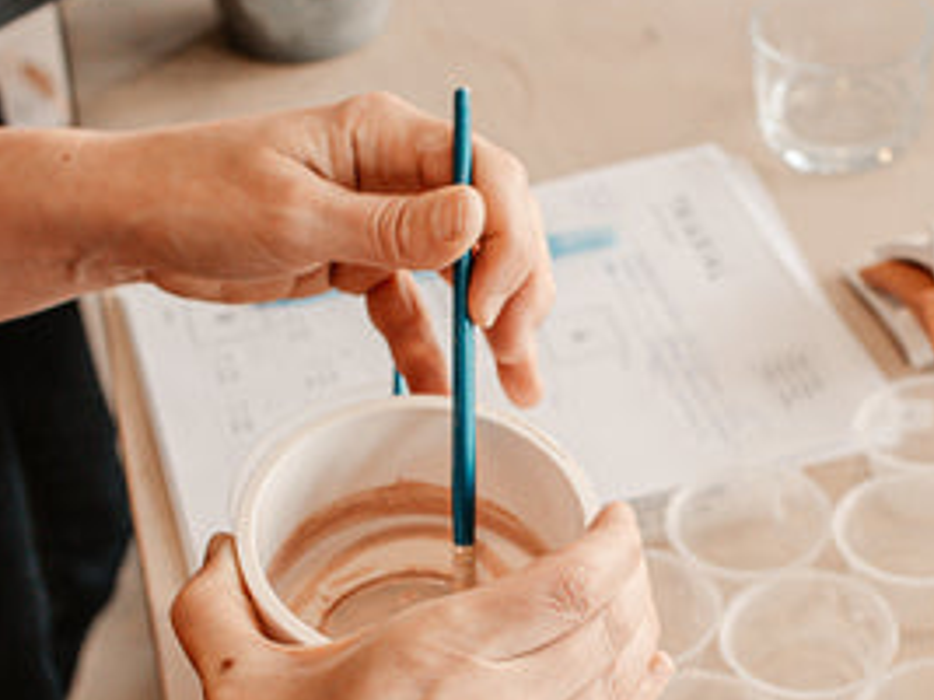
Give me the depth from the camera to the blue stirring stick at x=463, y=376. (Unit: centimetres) 64.6 centimetres
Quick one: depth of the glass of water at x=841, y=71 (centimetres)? 92.8 centimetres
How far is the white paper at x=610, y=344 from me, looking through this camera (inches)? 34.2 inches
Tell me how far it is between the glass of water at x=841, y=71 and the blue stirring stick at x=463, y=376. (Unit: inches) 13.2 inches
